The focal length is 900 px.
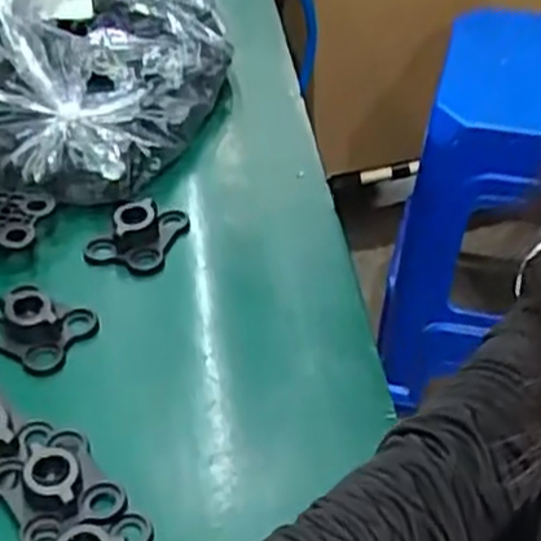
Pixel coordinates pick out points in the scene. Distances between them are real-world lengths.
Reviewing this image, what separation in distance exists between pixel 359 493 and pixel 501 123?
87.0 cm

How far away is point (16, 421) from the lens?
46.3cm

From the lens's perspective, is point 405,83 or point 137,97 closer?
point 137,97

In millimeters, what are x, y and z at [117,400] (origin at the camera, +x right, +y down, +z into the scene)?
(-81, 69, 479)

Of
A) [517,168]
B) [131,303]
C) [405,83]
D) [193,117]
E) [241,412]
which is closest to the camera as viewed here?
[241,412]

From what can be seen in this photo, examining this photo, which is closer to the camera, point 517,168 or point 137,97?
point 137,97

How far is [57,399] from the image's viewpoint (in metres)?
0.478

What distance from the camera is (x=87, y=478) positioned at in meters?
0.442

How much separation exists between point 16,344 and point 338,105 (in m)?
1.008

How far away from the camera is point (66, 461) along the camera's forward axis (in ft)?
1.413

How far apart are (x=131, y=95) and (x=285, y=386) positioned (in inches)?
10.02

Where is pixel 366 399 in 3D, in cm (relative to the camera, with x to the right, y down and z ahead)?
(5.4, 7.2, 49.8)

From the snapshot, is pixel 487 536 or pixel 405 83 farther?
pixel 405 83

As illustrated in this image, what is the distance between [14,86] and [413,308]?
2.518 ft

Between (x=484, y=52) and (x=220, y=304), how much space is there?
2.577 ft

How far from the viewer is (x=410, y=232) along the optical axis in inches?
47.75

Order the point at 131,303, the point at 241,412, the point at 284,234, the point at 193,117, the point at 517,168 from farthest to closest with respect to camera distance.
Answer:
the point at 517,168 → the point at 193,117 → the point at 284,234 → the point at 131,303 → the point at 241,412

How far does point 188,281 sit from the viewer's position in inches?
21.67

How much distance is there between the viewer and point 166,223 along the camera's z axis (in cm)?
58.2

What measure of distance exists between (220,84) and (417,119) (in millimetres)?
974

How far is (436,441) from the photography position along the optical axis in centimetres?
34.3

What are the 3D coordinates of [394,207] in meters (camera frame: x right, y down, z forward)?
(0.244, -0.123, 1.759)

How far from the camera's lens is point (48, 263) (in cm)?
57.6
